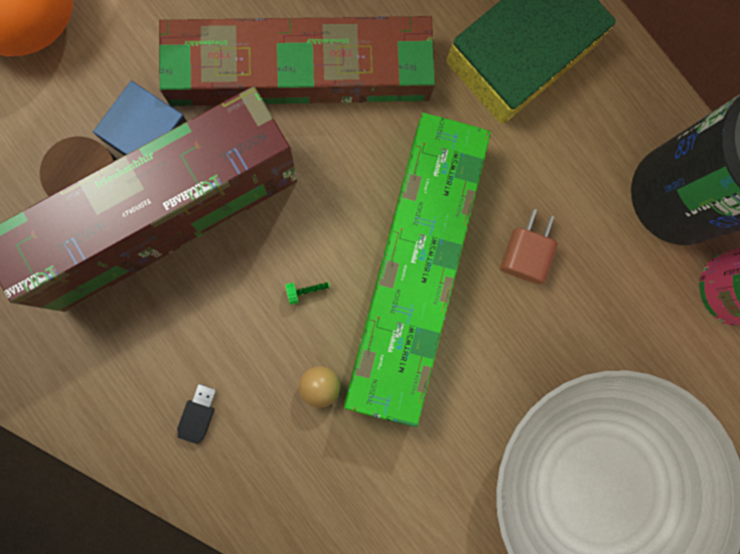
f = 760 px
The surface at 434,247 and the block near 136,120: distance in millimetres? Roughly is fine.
I'd say 214 mm.

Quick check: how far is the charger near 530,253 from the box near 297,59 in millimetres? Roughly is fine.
I'd say 201 mm.

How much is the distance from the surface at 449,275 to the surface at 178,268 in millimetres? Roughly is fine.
approx 183 mm

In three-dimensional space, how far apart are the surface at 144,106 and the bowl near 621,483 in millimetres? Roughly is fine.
Best guess: 406 mm.

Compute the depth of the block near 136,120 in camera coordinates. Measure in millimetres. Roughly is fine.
About 501 mm from the camera.

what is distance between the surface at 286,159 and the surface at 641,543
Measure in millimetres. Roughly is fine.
Close to 343 mm.

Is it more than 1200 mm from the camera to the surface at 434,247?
No

